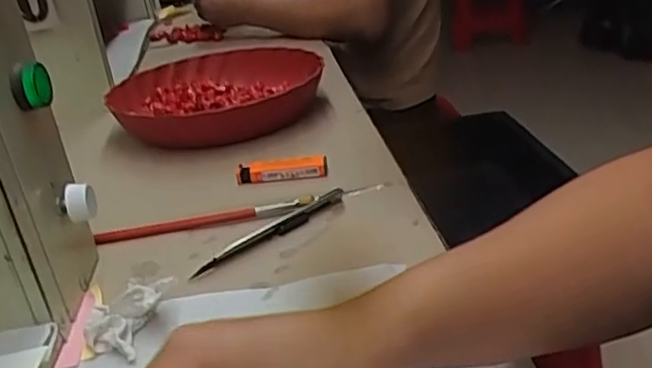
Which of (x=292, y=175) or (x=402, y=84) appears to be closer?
(x=292, y=175)

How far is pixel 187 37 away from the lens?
1.224 metres

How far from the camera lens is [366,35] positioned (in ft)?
3.444

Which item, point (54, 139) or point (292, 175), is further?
point (292, 175)

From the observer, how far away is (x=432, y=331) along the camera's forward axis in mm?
264

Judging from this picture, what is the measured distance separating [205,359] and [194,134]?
1.550 feet

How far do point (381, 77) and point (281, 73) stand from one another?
12.49 inches

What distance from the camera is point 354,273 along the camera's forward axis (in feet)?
1.425

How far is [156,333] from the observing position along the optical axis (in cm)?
40.7

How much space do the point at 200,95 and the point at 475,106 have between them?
5.938 feet

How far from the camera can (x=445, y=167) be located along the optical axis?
1.118m

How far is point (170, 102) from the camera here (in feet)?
2.505

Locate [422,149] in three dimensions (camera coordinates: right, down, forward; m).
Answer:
(0.160, -0.057, 1.097)

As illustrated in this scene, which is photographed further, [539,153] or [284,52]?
[539,153]

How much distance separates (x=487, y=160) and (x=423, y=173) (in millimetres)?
114

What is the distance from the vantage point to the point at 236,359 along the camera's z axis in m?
0.227

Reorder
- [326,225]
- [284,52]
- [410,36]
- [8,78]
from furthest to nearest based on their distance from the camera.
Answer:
1. [410,36]
2. [284,52]
3. [326,225]
4. [8,78]

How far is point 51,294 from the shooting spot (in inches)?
15.72

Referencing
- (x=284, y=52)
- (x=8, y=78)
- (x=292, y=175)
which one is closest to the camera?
(x=8, y=78)

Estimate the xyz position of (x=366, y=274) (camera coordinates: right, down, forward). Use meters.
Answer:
(0.026, 0.059, 0.434)

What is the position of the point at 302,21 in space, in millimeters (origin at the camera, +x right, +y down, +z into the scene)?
(-40, -280, 1135)

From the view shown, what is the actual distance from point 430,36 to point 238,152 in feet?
1.866

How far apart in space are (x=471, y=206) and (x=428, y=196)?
0.092 meters
